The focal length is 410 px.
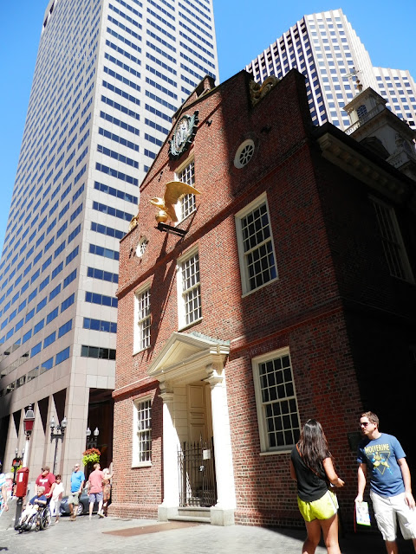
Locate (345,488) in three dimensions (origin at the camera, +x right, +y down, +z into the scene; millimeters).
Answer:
(2536, 3912, 7516)

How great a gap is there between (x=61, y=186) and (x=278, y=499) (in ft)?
163

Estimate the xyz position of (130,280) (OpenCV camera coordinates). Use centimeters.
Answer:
(-327, 13, 1719)

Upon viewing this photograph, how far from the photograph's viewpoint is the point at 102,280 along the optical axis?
132ft

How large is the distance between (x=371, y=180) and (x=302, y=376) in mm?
6290

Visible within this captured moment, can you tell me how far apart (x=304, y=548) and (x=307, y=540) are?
3.1 inches

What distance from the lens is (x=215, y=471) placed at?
35.2 ft

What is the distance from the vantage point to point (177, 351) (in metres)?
12.5

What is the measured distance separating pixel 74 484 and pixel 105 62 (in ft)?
181

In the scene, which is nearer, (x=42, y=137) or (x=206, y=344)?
(x=206, y=344)

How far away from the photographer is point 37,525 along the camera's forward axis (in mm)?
11727

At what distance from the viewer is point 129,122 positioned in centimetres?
5256

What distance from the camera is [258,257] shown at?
37.0ft

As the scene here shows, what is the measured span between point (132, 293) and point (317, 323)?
31.9 ft

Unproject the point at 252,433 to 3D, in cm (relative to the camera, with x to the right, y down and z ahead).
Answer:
(108, 379, 987)

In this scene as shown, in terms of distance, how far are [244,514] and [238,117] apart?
11.3 metres

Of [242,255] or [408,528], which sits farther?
[242,255]

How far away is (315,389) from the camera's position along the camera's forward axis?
8.56 m

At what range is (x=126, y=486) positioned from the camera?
554 inches

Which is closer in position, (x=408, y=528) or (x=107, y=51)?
(x=408, y=528)

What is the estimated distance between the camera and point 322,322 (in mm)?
8836

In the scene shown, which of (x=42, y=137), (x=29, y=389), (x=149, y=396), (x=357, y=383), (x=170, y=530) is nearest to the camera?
(x=357, y=383)

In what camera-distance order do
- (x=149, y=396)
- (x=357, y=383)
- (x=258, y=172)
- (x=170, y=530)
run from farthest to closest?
(x=149, y=396) → (x=258, y=172) → (x=170, y=530) → (x=357, y=383)
